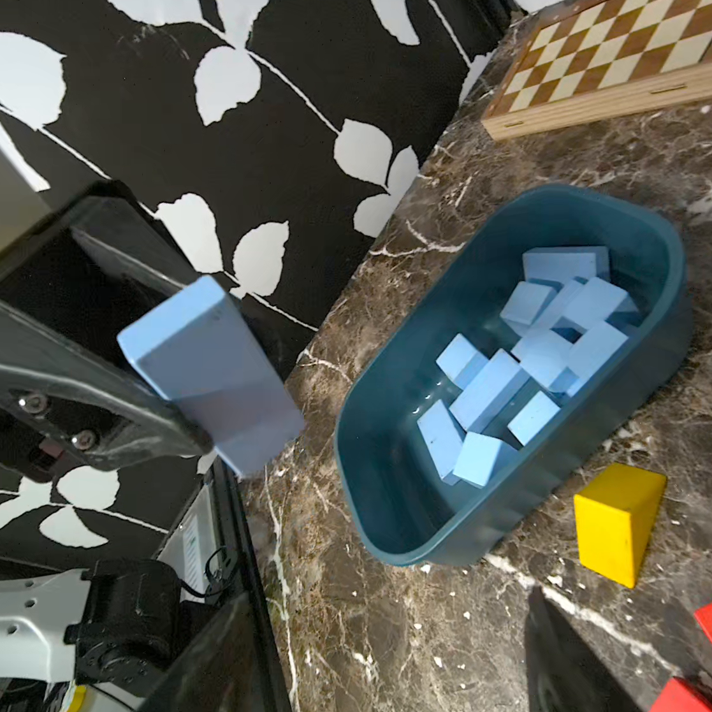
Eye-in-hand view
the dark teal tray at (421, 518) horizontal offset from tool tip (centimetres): 3.0 to the right
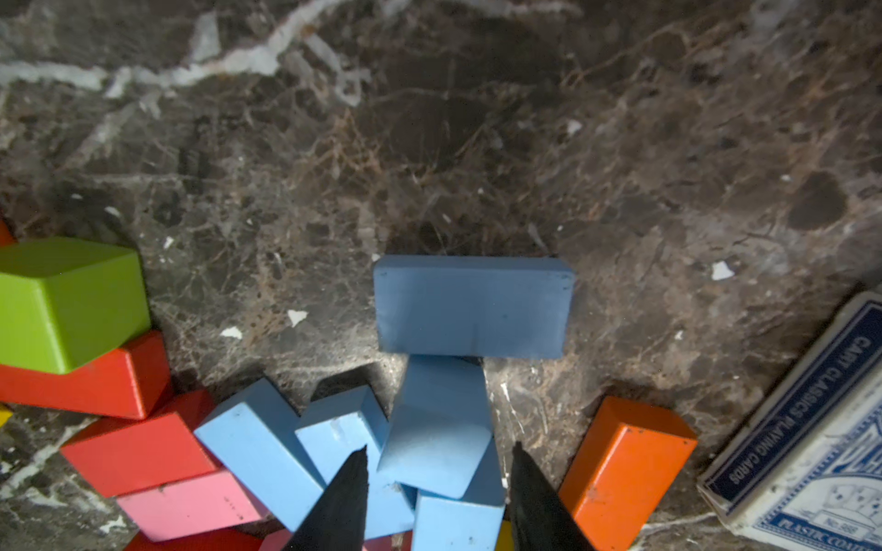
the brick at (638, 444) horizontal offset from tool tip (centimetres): 7.1 to the right
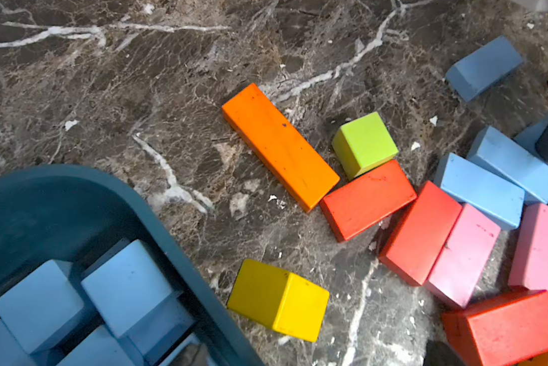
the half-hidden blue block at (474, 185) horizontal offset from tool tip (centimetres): 11.6 to the right
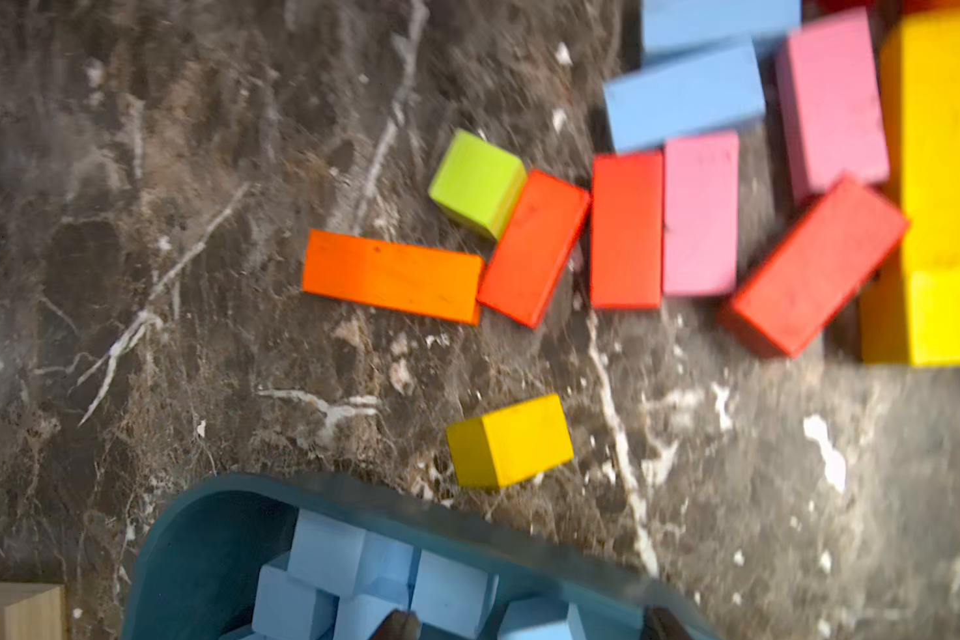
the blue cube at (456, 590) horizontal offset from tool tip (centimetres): 2.7 to the left
